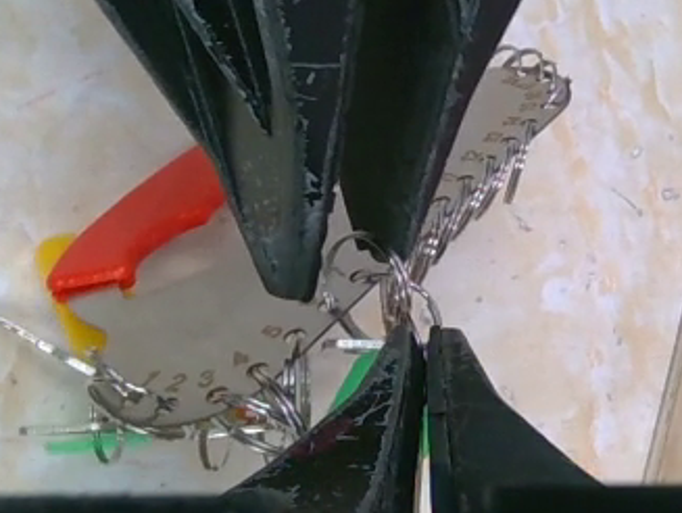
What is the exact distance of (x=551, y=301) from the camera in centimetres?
29.7

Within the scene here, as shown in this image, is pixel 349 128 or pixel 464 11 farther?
pixel 349 128

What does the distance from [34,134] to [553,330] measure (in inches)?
7.21

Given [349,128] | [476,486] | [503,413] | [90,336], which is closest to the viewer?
[476,486]

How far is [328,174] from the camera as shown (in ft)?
0.411

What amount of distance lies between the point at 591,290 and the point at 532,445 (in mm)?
229

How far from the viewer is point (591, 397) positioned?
11.89 inches

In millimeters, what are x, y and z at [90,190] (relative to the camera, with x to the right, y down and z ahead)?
(-66, -18, 230)

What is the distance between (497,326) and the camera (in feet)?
0.935

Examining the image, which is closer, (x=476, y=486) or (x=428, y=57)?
(x=476, y=486)

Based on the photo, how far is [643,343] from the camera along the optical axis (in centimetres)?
31.6

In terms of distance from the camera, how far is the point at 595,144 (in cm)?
31.2

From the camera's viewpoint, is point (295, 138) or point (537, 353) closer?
point (295, 138)

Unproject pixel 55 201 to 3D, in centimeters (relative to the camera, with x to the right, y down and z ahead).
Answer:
(-7.4, -1.5, 22.6)

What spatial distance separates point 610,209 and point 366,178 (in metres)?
0.192

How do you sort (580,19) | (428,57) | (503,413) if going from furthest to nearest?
(580,19) → (428,57) → (503,413)

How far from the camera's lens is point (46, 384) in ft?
0.728

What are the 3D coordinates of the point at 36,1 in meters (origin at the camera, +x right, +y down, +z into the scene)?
(-0.080, -0.068, 0.227)

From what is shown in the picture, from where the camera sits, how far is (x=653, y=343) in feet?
1.045

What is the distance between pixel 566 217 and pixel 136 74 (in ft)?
0.528

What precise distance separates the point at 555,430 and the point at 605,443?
2.6cm

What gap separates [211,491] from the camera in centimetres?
23.8

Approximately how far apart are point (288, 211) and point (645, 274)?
231 mm
